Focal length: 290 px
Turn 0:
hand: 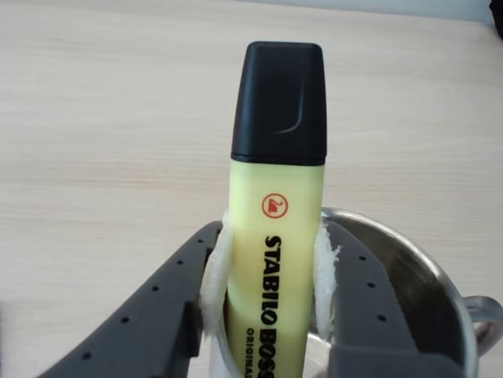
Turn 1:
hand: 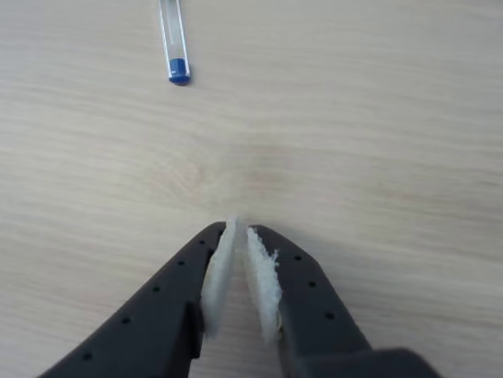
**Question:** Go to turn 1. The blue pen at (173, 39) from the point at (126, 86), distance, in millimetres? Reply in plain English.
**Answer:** Roughly 33 mm.

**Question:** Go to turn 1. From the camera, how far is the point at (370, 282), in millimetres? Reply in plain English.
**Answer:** The point at (370, 282) sits about 124 mm away.

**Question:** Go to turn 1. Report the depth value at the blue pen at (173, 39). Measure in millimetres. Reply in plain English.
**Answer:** It's about 144 mm away.

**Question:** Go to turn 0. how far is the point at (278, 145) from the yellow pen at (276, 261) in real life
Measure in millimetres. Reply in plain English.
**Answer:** roughly 41 mm

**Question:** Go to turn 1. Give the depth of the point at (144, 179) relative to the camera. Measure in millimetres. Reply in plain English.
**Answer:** 131 mm from the camera.

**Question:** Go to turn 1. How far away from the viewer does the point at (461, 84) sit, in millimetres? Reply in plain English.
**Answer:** Close to 141 mm.

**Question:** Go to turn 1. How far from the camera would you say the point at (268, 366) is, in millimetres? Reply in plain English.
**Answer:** I'd estimate 115 mm.

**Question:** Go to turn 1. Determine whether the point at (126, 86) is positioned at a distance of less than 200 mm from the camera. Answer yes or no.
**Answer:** yes

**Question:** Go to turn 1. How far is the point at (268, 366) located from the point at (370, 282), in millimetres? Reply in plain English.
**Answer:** Just about 55 mm.

